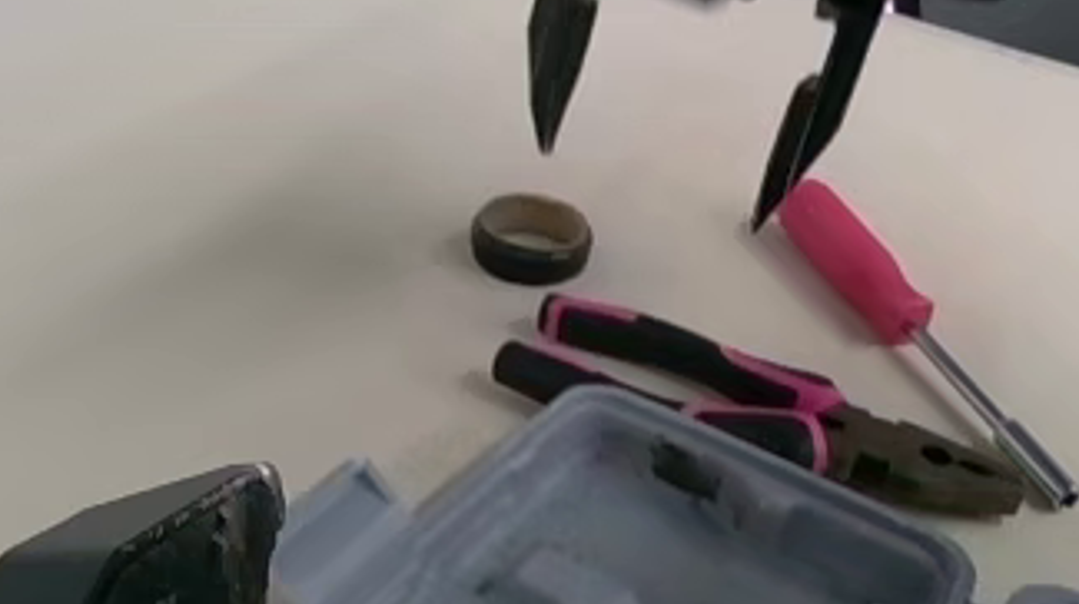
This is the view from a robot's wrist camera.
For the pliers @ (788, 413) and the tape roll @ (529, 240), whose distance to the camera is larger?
The tape roll
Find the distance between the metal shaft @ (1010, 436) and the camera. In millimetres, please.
Roughly 390 millimetres
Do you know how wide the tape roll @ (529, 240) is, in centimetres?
Roughly 4.0 centimetres
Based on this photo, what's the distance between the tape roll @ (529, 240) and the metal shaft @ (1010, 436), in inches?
Roughly 6.7 inches
